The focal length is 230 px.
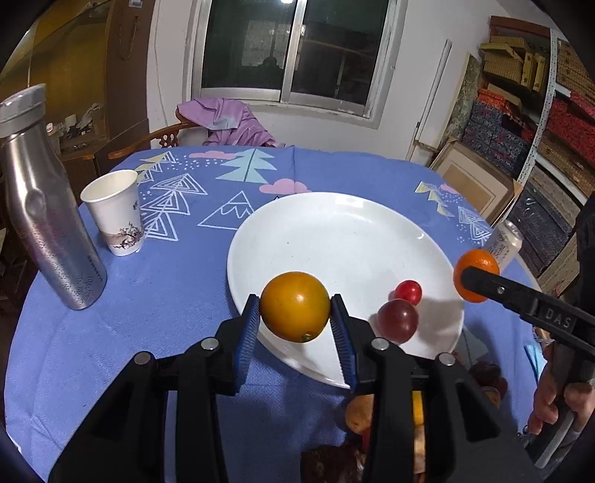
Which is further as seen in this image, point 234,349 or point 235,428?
point 235,428

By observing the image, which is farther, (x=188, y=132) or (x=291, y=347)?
(x=188, y=132)

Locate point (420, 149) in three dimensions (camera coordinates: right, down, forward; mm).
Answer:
(878, -660, 1319)

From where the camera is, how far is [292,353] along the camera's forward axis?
6.05 inches

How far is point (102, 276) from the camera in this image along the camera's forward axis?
0.181 metres

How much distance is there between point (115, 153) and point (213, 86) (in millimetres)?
786

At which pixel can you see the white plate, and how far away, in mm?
(334, 222), 303 mm

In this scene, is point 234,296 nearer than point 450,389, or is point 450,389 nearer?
point 450,389

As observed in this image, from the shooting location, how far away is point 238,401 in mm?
141

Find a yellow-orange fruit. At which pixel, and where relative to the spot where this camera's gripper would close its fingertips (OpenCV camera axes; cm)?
(295,305), offset (0.1, -0.7, -2.8)

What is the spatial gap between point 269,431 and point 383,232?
27.4 centimetres

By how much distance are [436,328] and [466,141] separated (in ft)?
5.414

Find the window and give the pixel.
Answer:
(286, 51)

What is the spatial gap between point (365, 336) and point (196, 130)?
122.2 centimetres

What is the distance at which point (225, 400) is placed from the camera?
0.140 metres

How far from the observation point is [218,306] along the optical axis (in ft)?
0.660

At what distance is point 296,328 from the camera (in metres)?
0.102

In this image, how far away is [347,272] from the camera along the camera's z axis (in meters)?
0.248

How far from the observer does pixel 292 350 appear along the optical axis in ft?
0.523

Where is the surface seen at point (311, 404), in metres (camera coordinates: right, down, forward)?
(0.014, 0.126, 0.148)
